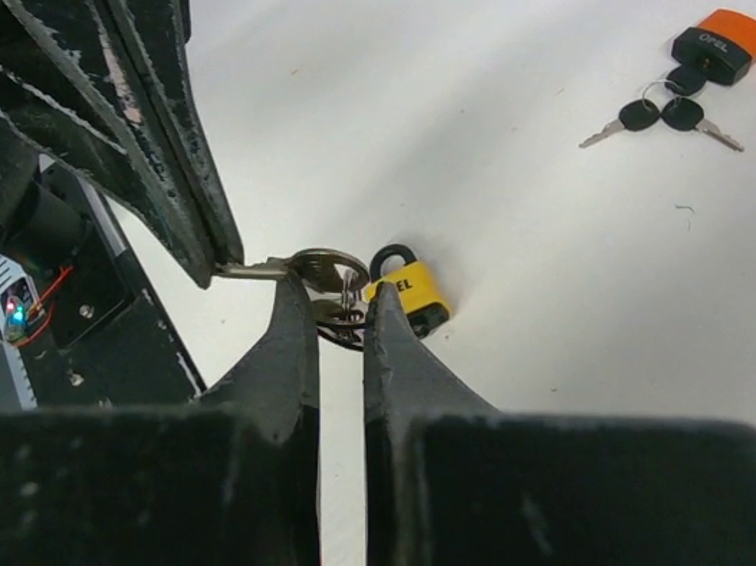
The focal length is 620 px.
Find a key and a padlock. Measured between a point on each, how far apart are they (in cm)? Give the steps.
Key: pixel (637, 114), depth ≈ 41.1 cm
Padlock: pixel (426, 308), depth ≈ 37.2 cm
Difference in the image plane ≈ 19.0 cm
Depth difference = 41.1 - 37.2 = 3.9 cm
Straight-line distance = sqrt(difference in the image plane^2 + depth difference^2) = sqrt(19.0^2 + 3.9^2) = 19.4 cm
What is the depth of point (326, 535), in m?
0.062
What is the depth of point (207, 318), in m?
0.456
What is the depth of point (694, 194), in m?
0.375
